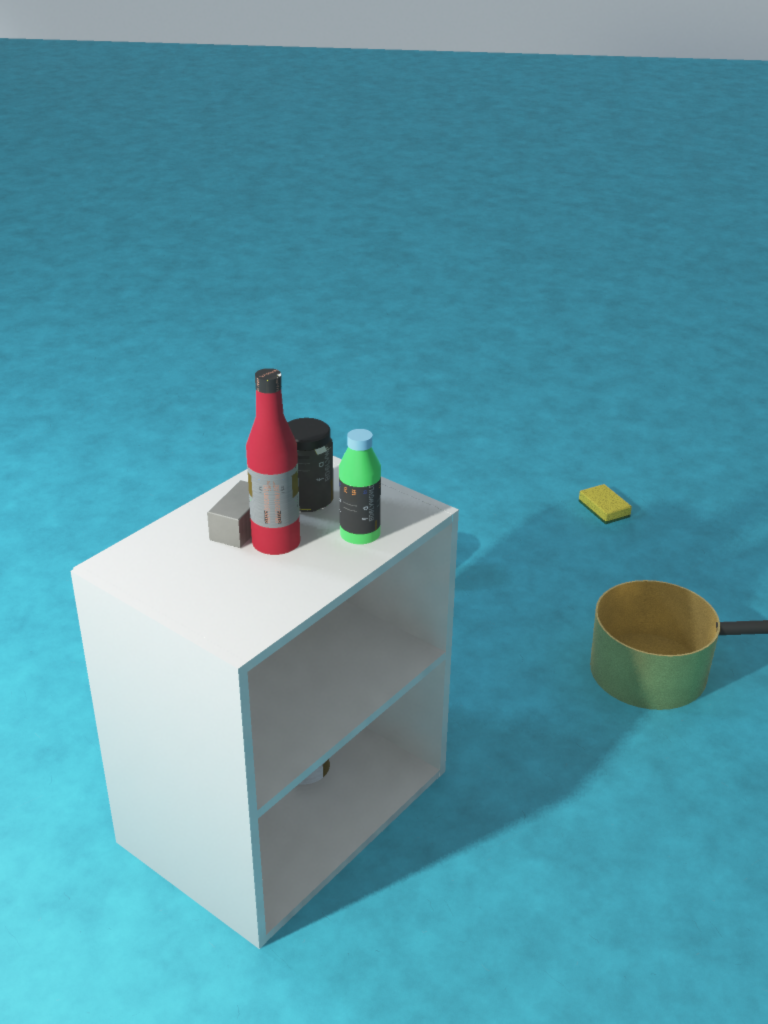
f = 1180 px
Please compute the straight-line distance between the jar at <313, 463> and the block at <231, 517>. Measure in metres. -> 0.13 m
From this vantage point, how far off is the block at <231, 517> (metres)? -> 1.44 m
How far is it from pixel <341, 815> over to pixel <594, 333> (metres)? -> 1.80 m
